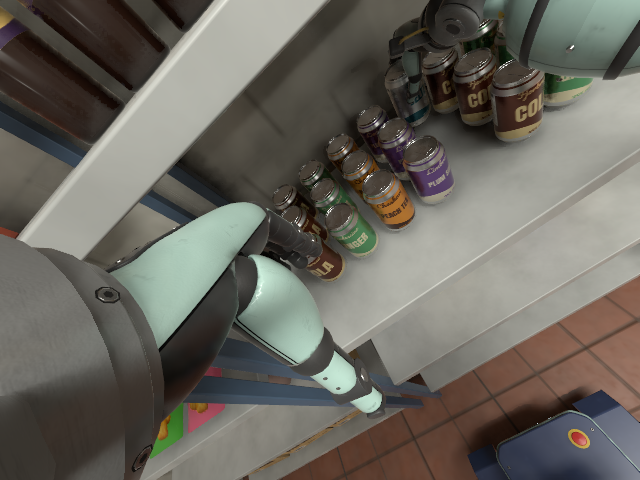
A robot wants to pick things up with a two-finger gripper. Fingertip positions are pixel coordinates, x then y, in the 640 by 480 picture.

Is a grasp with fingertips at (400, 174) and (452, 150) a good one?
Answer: Yes

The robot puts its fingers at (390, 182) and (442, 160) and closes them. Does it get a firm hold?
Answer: No

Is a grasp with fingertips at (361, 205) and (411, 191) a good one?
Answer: Yes

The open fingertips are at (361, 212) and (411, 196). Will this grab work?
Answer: No

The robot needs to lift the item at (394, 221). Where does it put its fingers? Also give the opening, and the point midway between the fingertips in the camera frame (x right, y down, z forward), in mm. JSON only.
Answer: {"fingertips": [[363, 208], [406, 179]], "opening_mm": 86, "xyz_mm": [113, -80, 445]}

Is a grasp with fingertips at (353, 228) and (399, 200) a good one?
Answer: No

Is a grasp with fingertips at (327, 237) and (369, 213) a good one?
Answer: Yes

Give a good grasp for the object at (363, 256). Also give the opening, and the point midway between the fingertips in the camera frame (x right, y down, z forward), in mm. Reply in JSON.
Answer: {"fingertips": [[330, 242], [364, 208]], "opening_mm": 86, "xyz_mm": [49, -26, 461]}

